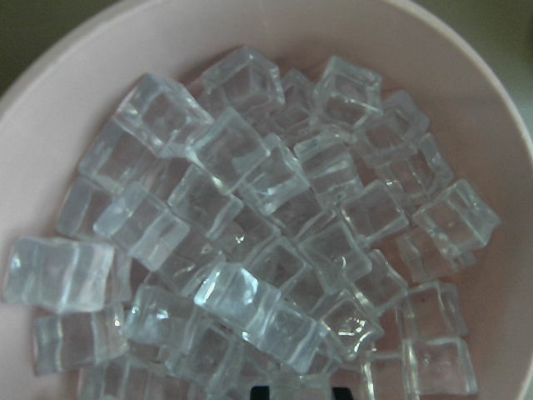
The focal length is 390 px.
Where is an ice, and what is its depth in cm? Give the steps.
Pixel: (58, 275)
Opposite edges: (54, 311), (63, 239)
Apparent size = sqrt((63 - 54)^2 + (311 - 239)^2) = 73 px
Actual size ≈ 2.3 cm
Distance from the camera = focal length * actual size / apparent size = 390 * 2.3 / 73 = 12.3 cm
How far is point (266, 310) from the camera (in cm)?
15.3
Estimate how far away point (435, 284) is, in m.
0.175
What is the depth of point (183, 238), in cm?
15.2
